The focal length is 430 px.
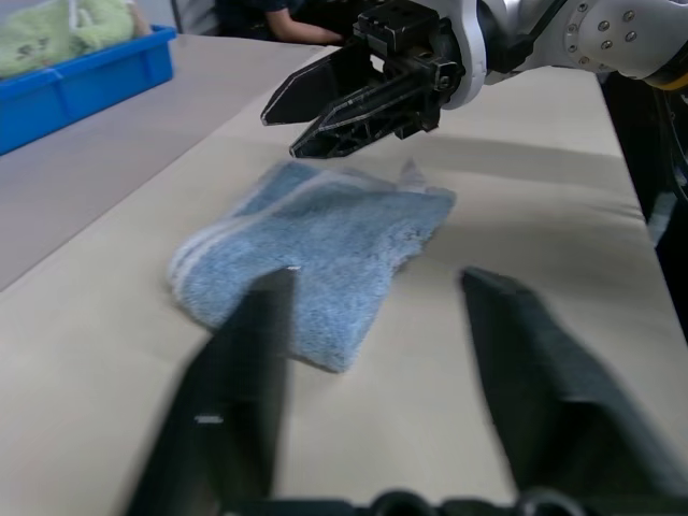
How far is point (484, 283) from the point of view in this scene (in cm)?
9.1

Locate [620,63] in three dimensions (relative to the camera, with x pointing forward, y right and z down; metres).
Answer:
(0.246, 0.163, -0.115)

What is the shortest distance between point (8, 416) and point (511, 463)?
0.232 meters

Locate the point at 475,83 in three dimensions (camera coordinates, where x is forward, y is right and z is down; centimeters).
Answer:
(23.8, 7.4, -10.0)

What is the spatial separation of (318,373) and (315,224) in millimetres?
111

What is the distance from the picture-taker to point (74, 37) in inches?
18.46

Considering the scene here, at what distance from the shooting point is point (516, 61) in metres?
0.250

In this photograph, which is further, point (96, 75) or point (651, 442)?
point (96, 75)

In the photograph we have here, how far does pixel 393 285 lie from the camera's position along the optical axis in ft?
0.872

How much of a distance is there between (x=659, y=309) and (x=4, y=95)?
53.8cm

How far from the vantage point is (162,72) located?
0.527 meters

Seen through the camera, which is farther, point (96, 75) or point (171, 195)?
point (96, 75)

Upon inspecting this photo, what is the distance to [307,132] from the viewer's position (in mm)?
224

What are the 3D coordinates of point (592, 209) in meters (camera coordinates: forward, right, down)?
(0.347, 0.206, -0.042)

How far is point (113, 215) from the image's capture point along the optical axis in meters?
0.328

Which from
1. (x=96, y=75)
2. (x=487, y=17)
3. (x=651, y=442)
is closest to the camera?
(x=651, y=442)

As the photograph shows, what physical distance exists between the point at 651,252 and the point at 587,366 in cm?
30.5

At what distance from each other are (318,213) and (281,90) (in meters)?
0.085

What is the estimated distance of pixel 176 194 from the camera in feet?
1.148

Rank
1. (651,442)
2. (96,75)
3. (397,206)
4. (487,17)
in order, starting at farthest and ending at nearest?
1. (96,75)
2. (397,206)
3. (487,17)
4. (651,442)

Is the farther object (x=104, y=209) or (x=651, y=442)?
(x=104, y=209)

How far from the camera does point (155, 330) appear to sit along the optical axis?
0.238 m

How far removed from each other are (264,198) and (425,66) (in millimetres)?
157
